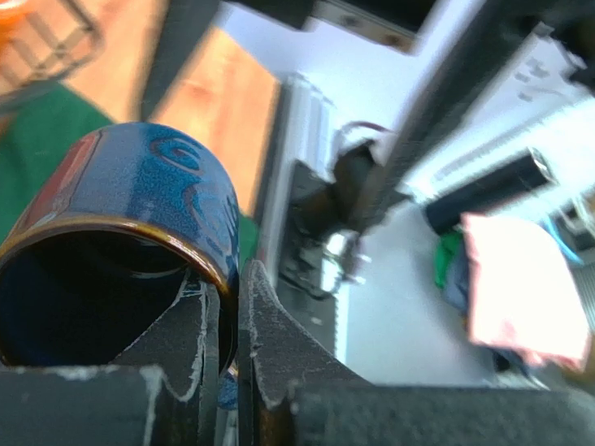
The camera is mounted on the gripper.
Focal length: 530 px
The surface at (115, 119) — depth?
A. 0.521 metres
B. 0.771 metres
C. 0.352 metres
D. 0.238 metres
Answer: A. 0.521 metres
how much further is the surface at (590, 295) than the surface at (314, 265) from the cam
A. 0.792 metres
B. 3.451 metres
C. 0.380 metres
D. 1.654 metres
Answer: B. 3.451 metres
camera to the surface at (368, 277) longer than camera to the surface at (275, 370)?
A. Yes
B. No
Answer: A. Yes
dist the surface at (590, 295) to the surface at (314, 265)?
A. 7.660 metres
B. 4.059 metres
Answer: B. 4.059 metres
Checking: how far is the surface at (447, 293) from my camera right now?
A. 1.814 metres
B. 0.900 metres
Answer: B. 0.900 metres
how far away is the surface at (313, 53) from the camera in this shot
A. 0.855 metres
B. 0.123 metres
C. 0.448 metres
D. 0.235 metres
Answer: A. 0.855 metres
